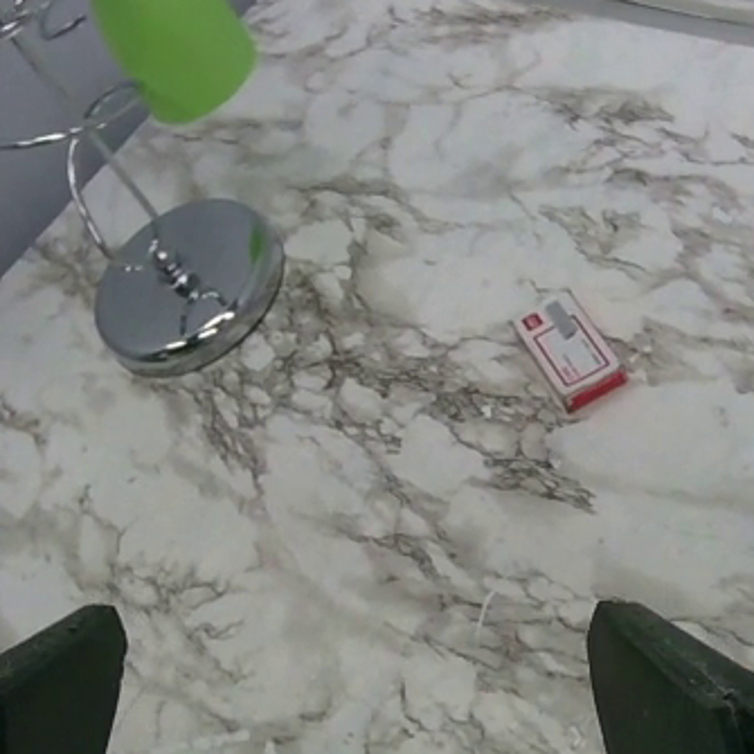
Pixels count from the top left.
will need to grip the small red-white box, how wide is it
Around 3.8 cm.

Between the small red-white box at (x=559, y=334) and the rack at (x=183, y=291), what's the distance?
Around 27.3 cm.

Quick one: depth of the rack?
Around 61.8 cm.

